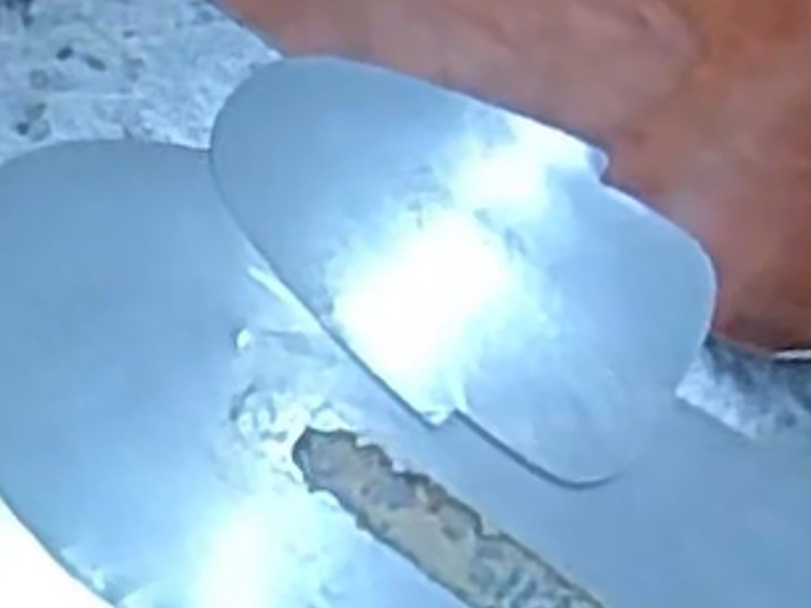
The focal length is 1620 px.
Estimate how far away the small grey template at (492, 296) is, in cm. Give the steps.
Endpoints: (209, 134), (689, 374)
True size: about 17.2 cm
Size in the image = sqrt((689 - 209)^2 + (374 - 134)^2) = 537 px
Depth = focal length * true size / size in the image = 1620 * 17.2 / 537 = 51.9 cm
